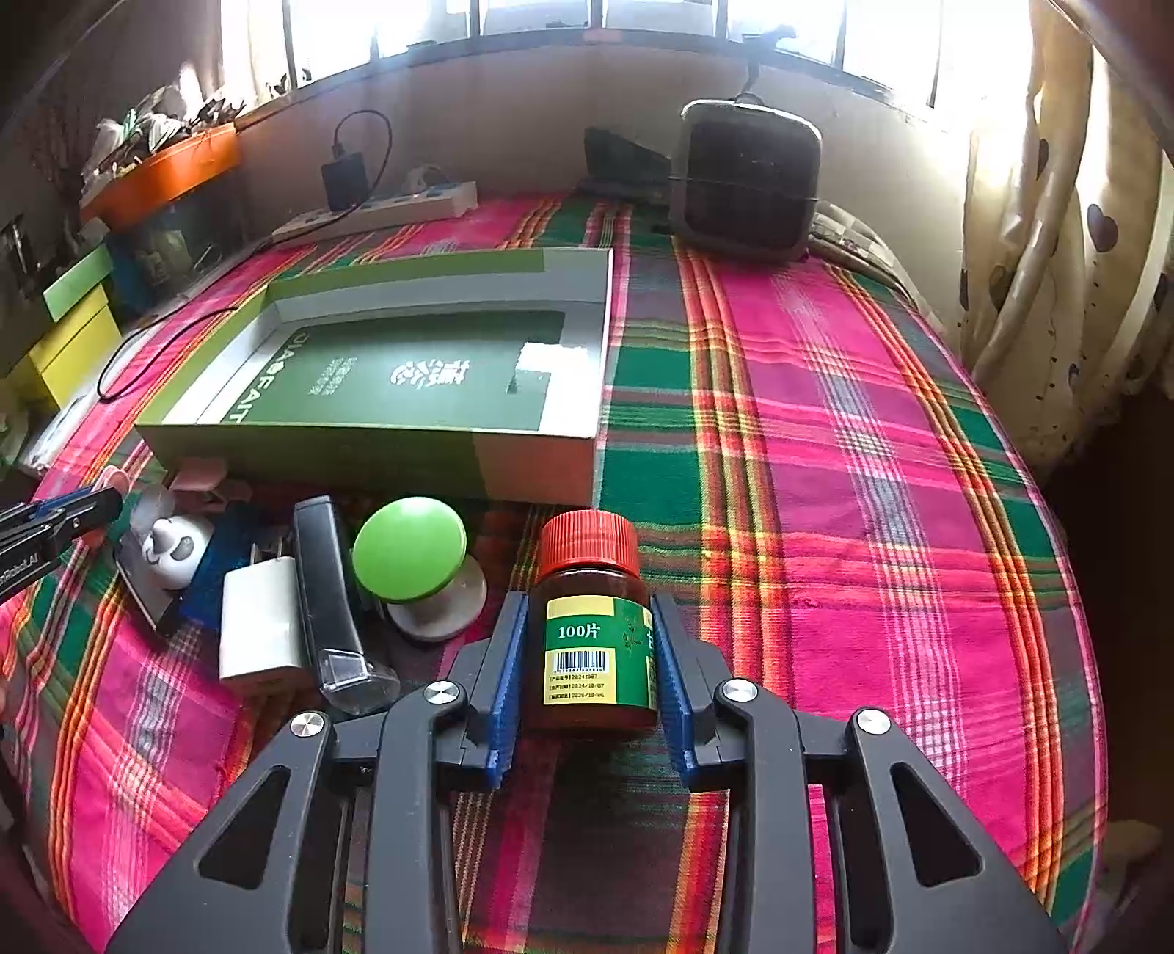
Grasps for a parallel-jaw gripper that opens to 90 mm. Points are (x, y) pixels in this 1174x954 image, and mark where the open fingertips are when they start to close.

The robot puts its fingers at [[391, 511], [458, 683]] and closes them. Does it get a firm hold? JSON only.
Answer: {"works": true}

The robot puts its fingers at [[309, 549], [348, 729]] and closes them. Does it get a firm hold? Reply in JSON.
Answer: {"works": false, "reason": "misses"}

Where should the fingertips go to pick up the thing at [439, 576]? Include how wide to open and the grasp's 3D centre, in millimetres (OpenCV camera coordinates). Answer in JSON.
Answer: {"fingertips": [[355, 627], [502, 539]], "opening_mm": 55, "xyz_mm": [-48, 28, 131]}

